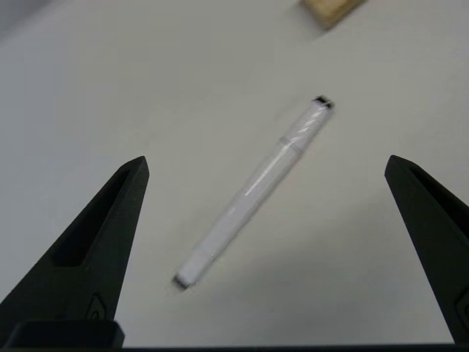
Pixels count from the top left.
Query: Before I go further, how long is the black marker at column 255, row 188?
Result: 165 millimetres.
Query: Set the gripper width for the black marker at column 255, row 188: how wide is it?
Result: 18 millimetres.
Query: Tell me the distance between the camera and the black marker at column 255, row 188.
Result: 216 millimetres.
